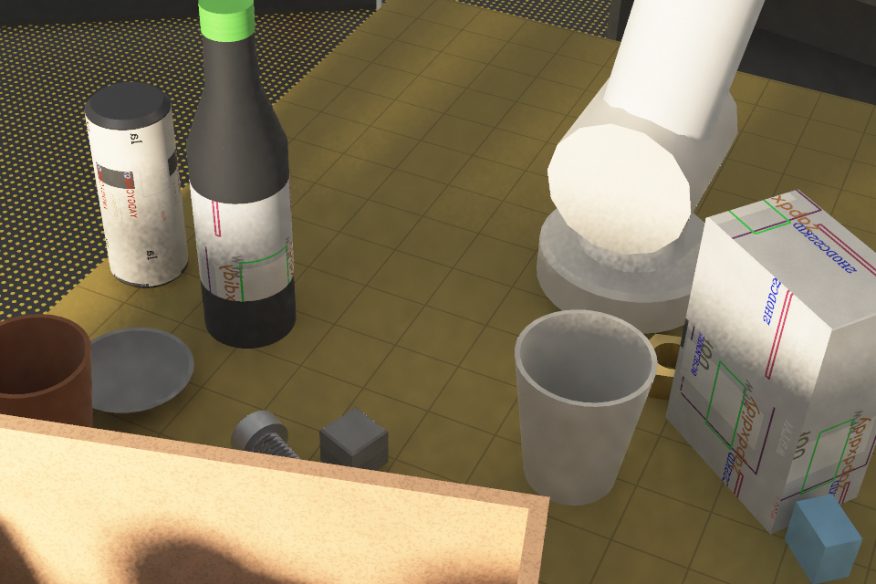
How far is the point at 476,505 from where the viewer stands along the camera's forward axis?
20.92 inches

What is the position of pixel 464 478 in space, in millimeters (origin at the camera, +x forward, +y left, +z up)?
(765, -15, -109)

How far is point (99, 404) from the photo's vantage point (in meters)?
0.79

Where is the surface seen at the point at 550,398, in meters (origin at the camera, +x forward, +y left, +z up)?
(0.690, -0.059, -0.056)

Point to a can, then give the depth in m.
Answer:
[138,182], 0.828 m

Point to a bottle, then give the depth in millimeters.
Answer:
[240, 188], 764 millimeters

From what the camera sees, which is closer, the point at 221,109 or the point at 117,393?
the point at 221,109

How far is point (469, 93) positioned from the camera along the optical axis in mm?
1095

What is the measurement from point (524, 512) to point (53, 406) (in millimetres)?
294

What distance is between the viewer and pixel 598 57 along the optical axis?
45.24 inches

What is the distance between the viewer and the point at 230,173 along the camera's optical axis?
0.76m

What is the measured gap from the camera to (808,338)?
65.9 centimetres

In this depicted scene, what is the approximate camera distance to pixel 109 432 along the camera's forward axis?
0.55m

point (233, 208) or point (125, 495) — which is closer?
point (125, 495)

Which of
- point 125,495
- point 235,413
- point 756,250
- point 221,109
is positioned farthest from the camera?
point 235,413

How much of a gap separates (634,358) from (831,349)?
0.395ft

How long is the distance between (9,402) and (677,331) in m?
0.43

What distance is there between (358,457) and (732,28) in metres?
0.32

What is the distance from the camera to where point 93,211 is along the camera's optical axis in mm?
2084
